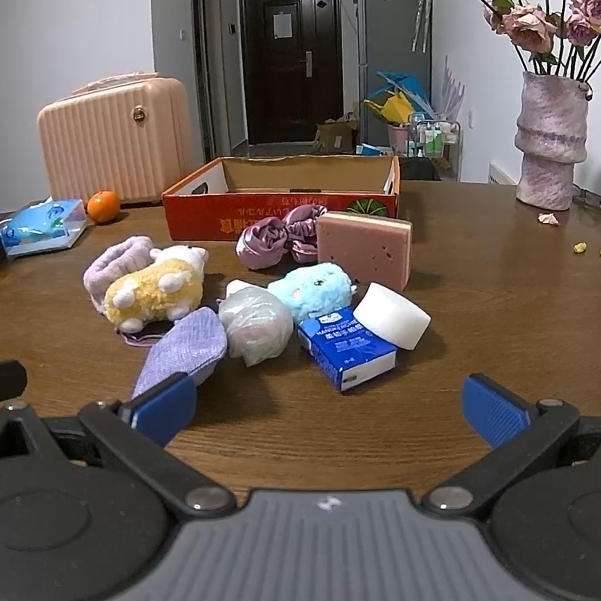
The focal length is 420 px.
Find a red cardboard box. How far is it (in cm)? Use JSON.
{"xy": [207, 217], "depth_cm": 55.6}
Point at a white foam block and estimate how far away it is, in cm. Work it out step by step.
Location: (396, 320)
Edges: (362, 299), (422, 335)
Apparent span = √((422 - 362)² + (335 - 299)²) = 70 px
Actual span ≈ 5.9 cm
Depth = focal length × actual span / apparent span = 420 × 5.9 / 70 = 35.4 cm
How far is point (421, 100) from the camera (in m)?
2.345
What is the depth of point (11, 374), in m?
0.155
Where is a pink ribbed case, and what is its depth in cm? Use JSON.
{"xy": [121, 134], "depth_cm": 66.1}
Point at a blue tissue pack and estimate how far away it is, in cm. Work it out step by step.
Location: (350, 353)
Edges: (319, 366), (366, 329)
Apparent span = √((366 - 319)² + (366 - 329)²) = 60 px
Actual span ≈ 4.9 cm
Depth = focal length × actual span / apparent span = 420 × 4.9 / 60 = 34.3 cm
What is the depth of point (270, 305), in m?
0.328
